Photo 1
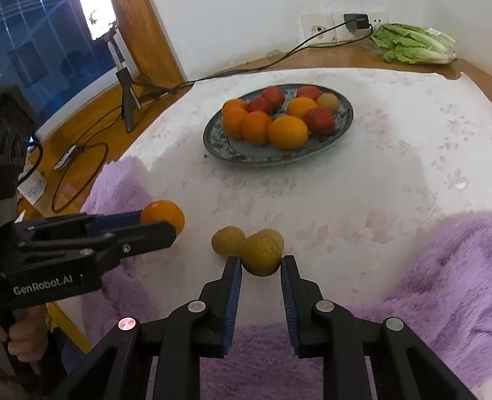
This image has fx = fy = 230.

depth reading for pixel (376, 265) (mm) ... 133
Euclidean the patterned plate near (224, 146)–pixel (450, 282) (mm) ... 244
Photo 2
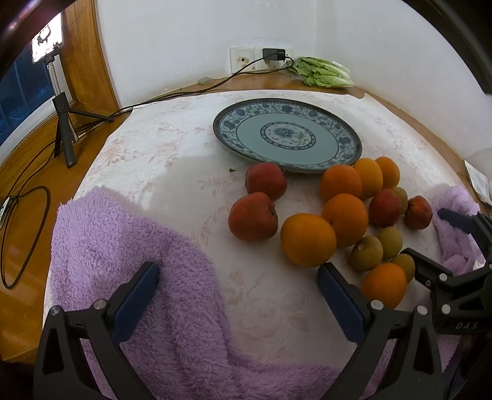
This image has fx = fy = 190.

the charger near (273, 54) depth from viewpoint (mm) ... 395
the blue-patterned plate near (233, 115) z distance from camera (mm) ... 227
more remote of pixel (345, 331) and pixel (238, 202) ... pixel (238, 202)
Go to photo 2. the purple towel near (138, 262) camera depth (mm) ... 102
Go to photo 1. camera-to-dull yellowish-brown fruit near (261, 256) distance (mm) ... 120
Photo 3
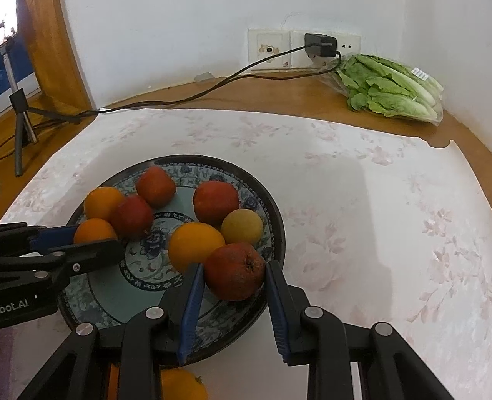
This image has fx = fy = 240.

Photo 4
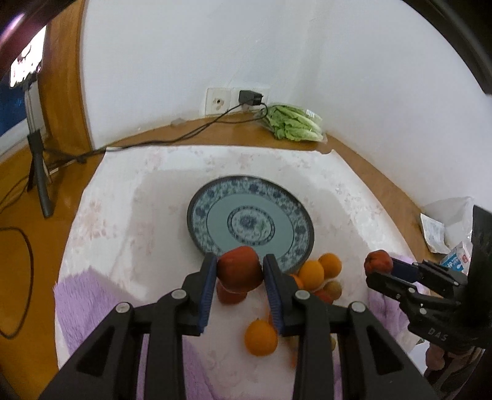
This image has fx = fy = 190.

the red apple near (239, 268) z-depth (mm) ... 111
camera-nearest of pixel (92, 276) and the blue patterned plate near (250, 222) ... pixel (92, 276)
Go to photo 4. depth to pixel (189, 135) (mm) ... 427
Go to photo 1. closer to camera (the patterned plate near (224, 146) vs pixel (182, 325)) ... pixel (182, 325)
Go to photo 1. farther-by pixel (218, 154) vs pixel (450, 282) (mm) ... 160
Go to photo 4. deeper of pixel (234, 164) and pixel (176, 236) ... pixel (234, 164)
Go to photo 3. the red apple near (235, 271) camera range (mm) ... 109
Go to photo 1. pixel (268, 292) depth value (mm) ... 148
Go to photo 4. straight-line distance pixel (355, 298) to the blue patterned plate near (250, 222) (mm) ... 191
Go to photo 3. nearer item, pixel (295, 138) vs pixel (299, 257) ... pixel (299, 257)
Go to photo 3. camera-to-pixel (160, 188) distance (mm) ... 170
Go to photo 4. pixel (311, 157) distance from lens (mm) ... 440
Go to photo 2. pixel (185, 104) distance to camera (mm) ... 311
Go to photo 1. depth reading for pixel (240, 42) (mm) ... 488
